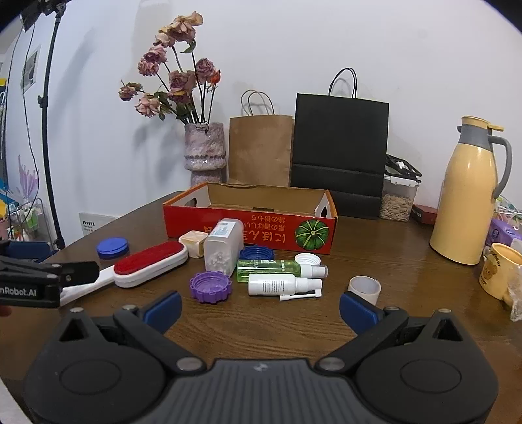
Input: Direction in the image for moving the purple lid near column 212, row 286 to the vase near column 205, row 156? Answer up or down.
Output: Up.
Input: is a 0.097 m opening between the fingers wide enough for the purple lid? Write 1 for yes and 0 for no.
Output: 1
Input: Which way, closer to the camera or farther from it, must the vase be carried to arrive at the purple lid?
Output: Closer.
